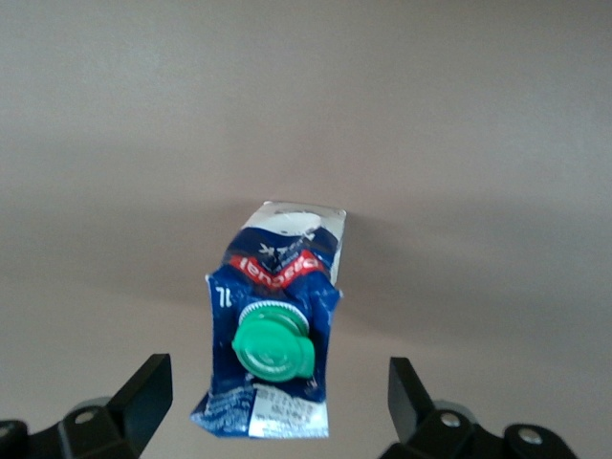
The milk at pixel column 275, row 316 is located 1 inch from the end effector's fingertips.
